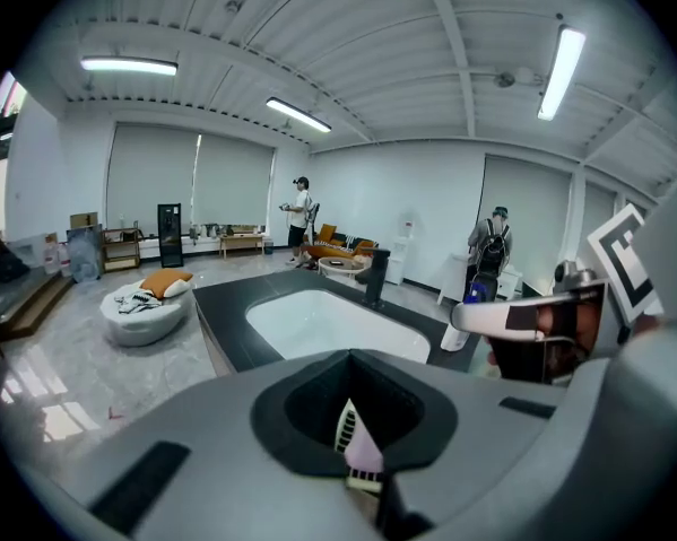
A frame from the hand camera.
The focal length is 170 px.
Is the camera closer to the point at <393, 165> than to the point at <303, 303>?
no
the depth at the point at <270, 235>? No need to be exact. Tell me briefly.
The camera is 3.7 meters from the point at <270, 235>.
Tell me how far into the scene the point at <365, 130> sits, measured from the camera. No need to be exact. Tell me briefly.
Looks like 2.5 meters.
Can you tell how far the point at <324, 224> is from the camera? No need to be exact. Tell me briefly.
The point at <324, 224> sits about 3.9 meters away.
Give the depth of the point at <364, 229> relative to the camera. No need to be exact. Tell me briefly.
3.3 meters, roughly.
